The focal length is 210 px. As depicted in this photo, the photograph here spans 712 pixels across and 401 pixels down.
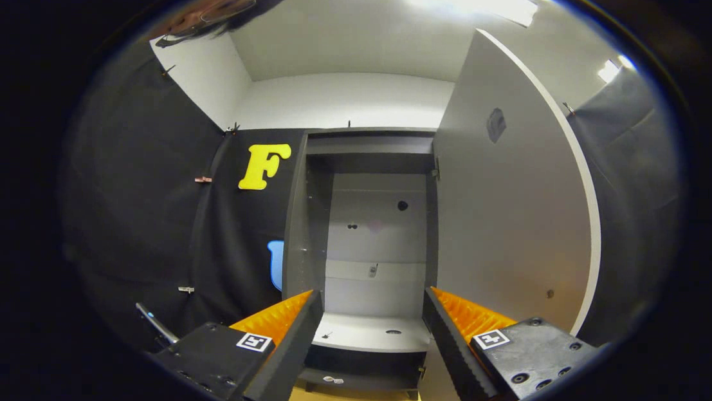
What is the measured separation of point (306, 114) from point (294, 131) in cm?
22.0

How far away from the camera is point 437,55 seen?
1.233 metres

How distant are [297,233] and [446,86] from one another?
1832 mm

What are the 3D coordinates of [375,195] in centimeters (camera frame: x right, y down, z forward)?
(7.0, -1.8, 74.3)

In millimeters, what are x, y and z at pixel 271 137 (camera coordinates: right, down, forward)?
(-486, -403, 1060)

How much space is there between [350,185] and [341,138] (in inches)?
10.37

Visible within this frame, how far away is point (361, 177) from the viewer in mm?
767

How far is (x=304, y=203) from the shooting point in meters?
0.531

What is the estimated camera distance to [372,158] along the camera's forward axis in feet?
1.870

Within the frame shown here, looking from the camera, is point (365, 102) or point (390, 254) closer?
point (390, 254)

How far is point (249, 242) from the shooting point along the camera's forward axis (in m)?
0.881

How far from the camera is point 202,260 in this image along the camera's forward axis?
0.771m

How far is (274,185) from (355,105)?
30.98 inches

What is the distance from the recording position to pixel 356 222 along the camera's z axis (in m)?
0.728

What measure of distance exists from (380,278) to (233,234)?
0.724 m

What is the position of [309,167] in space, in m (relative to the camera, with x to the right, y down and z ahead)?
(-0.130, -0.105, 0.561)

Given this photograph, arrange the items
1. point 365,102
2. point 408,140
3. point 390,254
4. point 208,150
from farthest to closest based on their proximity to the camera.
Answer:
point 365,102 > point 208,150 > point 390,254 > point 408,140

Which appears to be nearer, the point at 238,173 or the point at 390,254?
the point at 390,254

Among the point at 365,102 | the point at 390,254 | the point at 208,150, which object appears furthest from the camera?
the point at 365,102

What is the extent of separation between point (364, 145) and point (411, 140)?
0.417 ft

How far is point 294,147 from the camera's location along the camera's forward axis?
1.033 metres

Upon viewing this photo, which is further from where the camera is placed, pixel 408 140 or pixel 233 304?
pixel 233 304

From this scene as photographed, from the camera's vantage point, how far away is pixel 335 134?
529 millimetres
